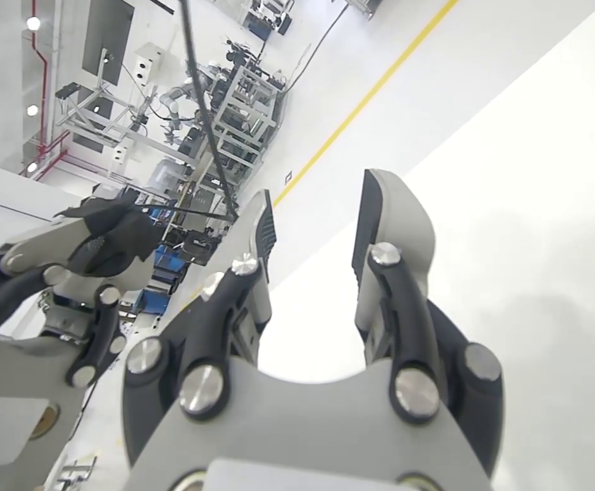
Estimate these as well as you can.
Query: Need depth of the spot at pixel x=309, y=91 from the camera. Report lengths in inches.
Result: 124.5 inches
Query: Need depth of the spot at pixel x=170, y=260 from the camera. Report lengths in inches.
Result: 204.1 inches
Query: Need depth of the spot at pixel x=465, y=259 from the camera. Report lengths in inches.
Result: 9.1 inches
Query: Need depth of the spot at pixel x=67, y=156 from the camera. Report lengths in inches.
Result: 272.2 inches
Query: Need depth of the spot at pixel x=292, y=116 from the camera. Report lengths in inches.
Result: 137.1 inches
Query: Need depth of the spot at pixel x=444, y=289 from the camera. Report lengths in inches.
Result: 9.5 inches
